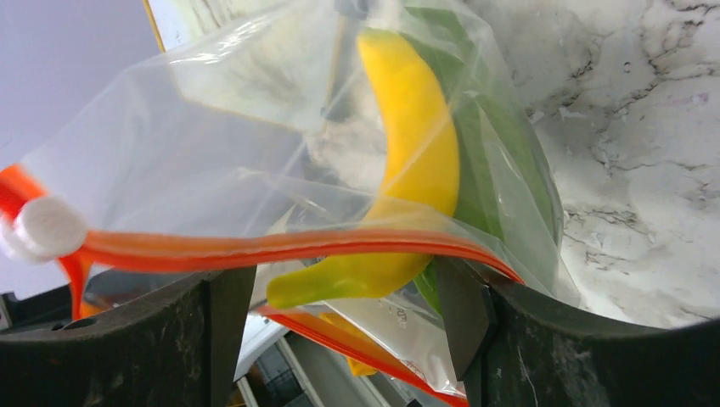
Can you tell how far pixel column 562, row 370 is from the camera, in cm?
5.9
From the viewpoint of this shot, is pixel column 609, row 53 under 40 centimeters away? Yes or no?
yes
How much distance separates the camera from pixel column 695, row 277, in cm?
21.5
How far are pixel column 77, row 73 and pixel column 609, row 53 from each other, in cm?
61.4
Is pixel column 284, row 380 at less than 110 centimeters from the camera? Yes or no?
no
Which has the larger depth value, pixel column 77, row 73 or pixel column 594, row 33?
pixel column 77, row 73
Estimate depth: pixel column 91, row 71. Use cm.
50.6
